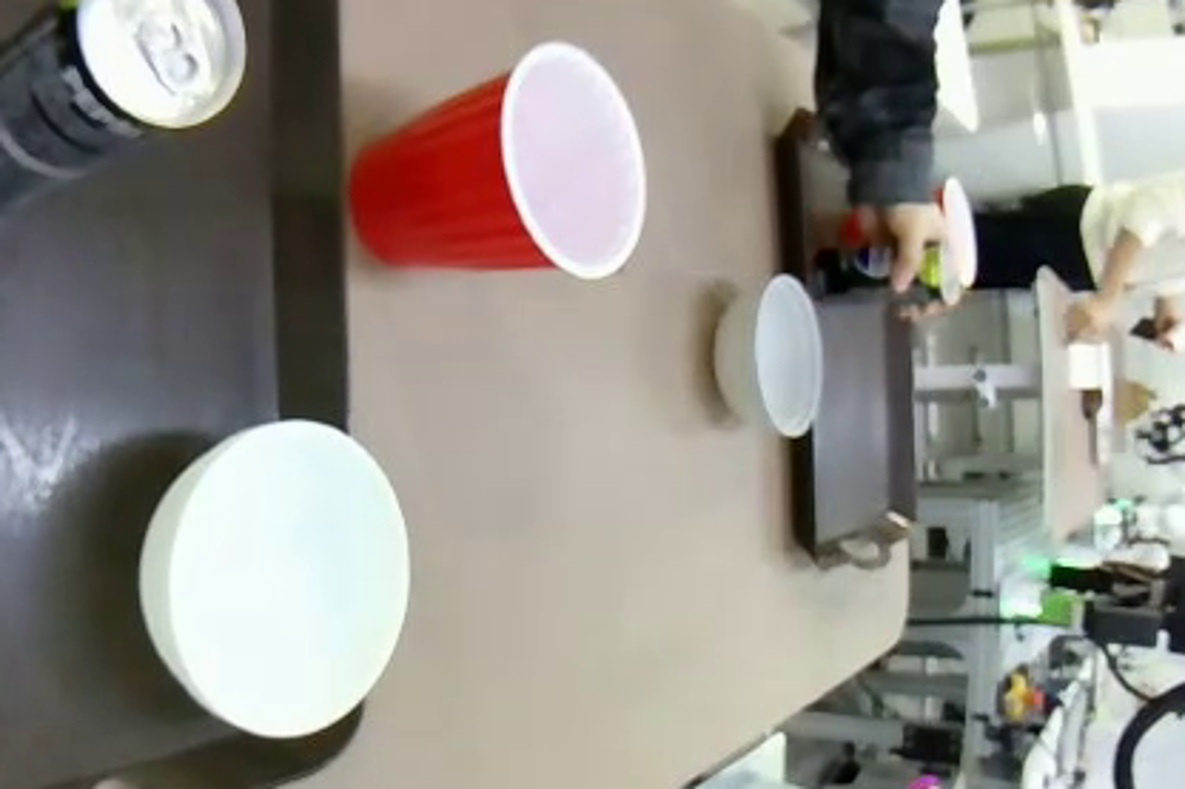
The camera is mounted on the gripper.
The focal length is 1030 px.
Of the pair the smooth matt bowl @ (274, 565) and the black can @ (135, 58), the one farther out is the smooth matt bowl.
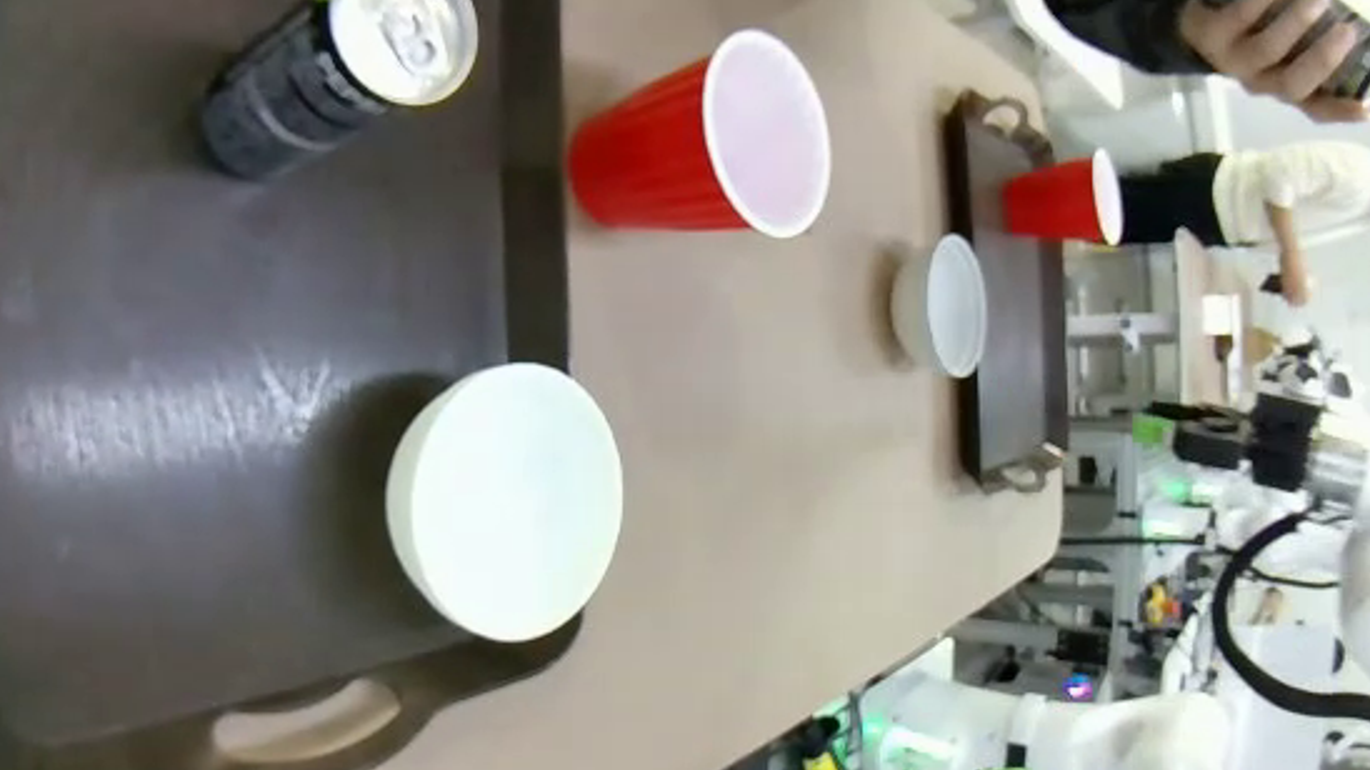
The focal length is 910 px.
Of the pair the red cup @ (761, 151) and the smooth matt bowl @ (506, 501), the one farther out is the red cup.
